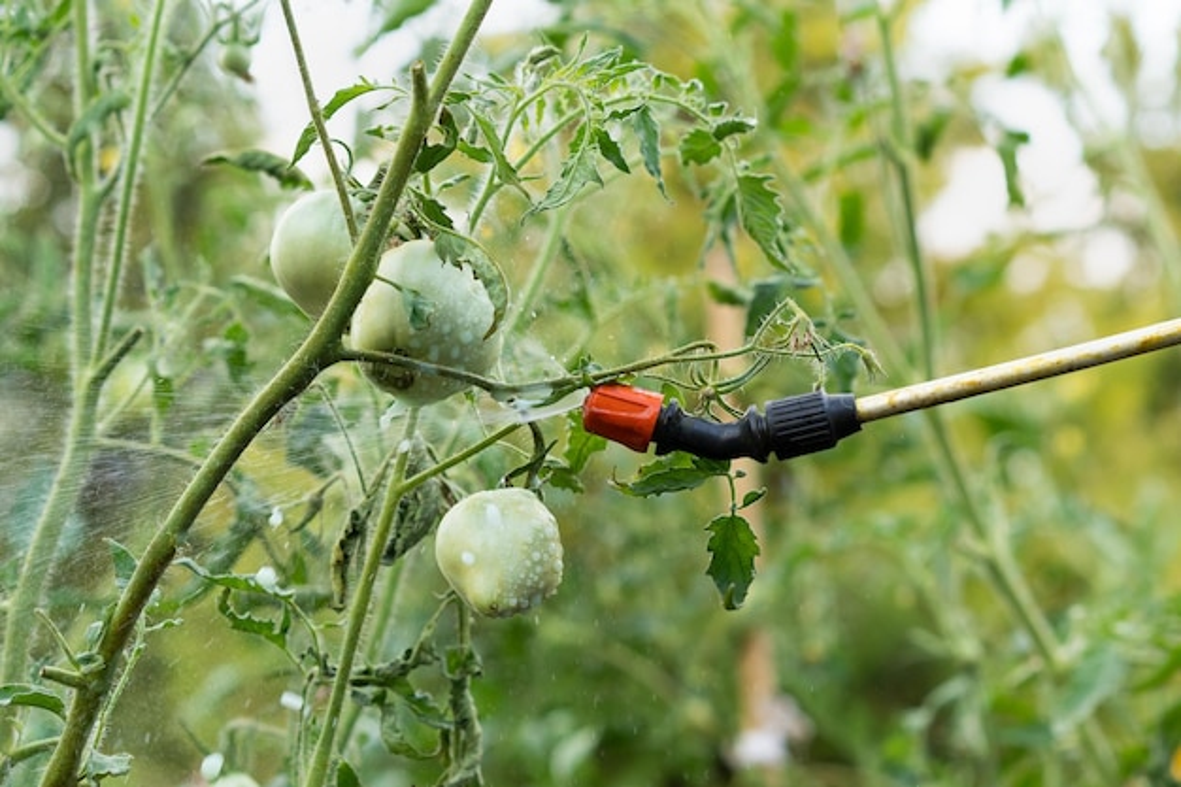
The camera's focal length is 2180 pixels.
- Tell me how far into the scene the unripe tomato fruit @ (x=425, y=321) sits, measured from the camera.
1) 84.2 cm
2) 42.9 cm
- 1
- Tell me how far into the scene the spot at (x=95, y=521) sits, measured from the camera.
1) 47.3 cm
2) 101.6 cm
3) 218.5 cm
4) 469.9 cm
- 2
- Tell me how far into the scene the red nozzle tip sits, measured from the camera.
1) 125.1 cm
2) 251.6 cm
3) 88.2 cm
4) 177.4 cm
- 3
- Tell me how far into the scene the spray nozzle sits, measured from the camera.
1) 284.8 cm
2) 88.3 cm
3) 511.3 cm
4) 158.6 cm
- 2
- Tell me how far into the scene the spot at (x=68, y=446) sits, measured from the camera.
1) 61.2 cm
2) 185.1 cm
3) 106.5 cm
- 3
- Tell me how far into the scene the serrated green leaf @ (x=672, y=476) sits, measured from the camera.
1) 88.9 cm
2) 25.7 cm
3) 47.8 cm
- 1
